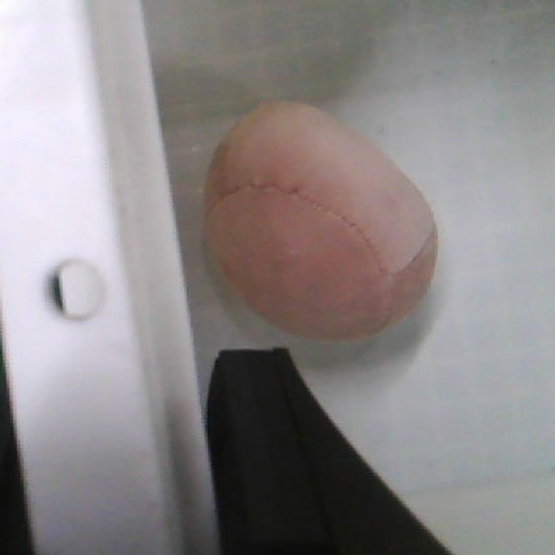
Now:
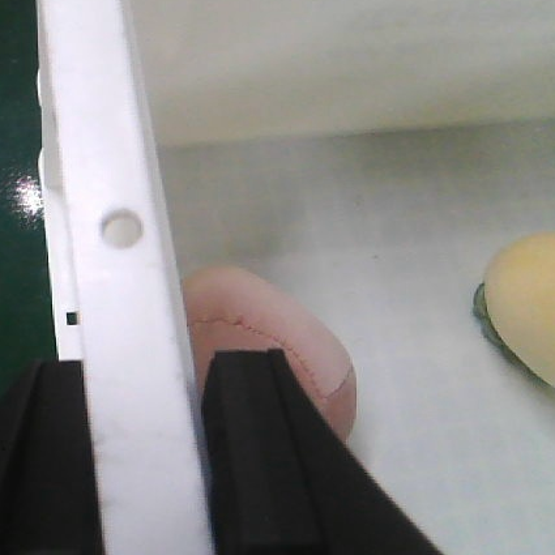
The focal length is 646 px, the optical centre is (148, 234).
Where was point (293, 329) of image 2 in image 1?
[364, 196]
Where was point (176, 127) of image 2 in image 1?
out of view
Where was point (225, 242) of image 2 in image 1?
[294, 52]
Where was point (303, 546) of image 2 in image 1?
on the gripper
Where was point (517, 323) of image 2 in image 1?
out of view
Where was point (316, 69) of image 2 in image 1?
out of view
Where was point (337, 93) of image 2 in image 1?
out of view
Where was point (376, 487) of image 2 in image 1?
on the gripper
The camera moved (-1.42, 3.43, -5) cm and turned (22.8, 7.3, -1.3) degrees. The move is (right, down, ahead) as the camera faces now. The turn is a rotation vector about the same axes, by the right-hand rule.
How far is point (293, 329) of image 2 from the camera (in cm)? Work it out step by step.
Match in image 1: (364, 196)
Lens distortion: small
Corrected for the turn = (364, 196) rotated by (-22.8, -7.3, 1.3) degrees = (282, 463)
Parallax in y = 463 - 329 = 134 px
Pixels from centre = 463 - 234 = 229 px
Depth = (focal length × move down - pixels from centre × move ahead) / parallax = (646 × 3.43 - 229 × (-5)) / 134 = (2215.78 - (-1145)) / 134 = 3360.78 / 134 = 25.1 cm
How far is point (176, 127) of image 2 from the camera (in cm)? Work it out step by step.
Match in image 1: out of view, so can't triangulate
Estimated depth ≈ 34.2 cm
